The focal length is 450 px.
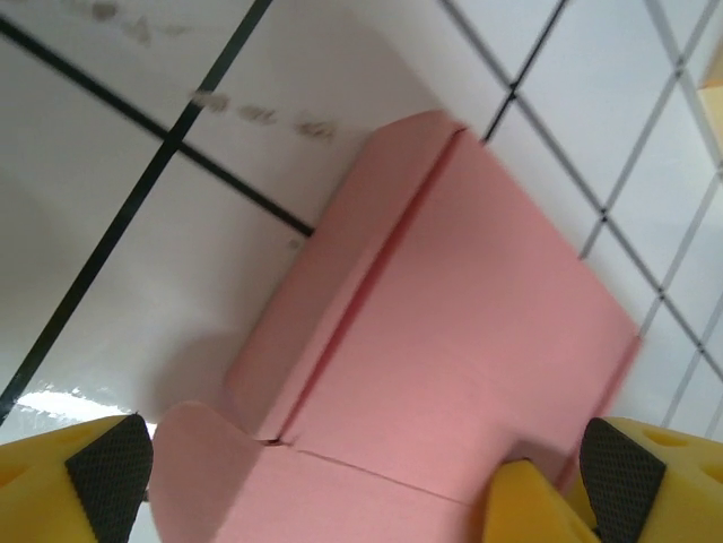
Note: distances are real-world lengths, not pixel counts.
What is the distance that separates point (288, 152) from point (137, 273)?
59mm

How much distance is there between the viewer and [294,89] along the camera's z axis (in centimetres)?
14.1

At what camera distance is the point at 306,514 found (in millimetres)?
128

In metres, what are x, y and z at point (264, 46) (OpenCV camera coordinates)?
(-0.028, -0.068, 0.134)

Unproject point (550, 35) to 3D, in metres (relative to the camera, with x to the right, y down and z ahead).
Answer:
(0.085, -0.105, 0.196)

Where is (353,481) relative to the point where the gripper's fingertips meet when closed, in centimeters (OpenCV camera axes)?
(-0.3, 2.8, 4.0)

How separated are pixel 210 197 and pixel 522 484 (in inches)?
5.72

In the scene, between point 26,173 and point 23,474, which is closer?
point 23,474

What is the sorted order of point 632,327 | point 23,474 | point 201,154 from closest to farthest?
point 23,474 → point 201,154 → point 632,327

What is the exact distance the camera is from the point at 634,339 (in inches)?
8.13

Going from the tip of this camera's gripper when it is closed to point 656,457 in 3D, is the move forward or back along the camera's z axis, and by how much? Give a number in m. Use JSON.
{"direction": "back", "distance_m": 0.023}

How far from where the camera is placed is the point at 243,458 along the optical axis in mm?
118

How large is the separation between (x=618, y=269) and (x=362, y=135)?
0.194 metres

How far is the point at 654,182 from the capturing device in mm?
267

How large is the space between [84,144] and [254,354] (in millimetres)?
75

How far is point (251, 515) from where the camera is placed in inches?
4.60

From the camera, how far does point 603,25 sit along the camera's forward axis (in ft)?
0.700

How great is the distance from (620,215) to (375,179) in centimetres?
18.6

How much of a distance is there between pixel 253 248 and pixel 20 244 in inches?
2.40

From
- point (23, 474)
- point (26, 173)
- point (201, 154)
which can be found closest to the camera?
point (23, 474)

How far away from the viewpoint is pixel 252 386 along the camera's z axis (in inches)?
5.15

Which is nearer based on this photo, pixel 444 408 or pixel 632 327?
pixel 444 408

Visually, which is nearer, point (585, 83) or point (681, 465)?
point (681, 465)

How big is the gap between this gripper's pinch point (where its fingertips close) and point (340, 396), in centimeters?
3.2

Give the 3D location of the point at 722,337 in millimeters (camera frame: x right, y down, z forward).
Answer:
(307, 54, 374)

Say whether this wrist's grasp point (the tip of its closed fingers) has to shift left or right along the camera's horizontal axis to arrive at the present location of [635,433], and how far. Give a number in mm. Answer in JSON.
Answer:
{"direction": "right", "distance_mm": 48}

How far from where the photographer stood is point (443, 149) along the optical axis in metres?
0.127
